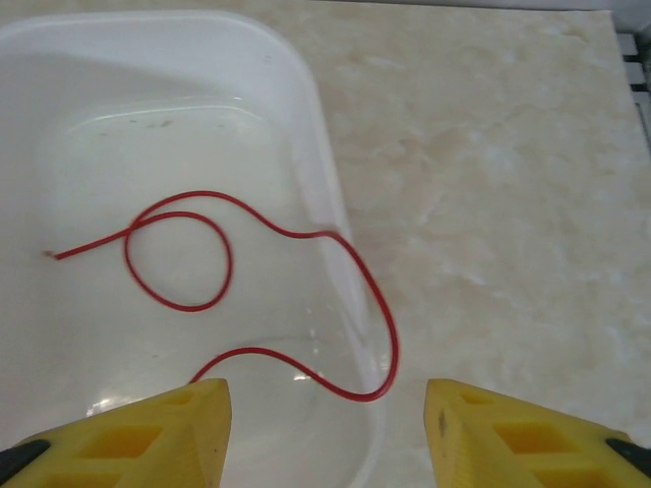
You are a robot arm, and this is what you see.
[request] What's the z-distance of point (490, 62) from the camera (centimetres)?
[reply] 31
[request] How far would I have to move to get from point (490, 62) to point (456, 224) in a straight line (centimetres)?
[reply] 14
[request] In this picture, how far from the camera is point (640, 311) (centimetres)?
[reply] 30
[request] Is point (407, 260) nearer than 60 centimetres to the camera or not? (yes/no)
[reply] Yes.
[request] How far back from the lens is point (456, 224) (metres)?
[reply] 0.28
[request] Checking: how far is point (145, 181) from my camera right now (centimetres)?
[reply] 24
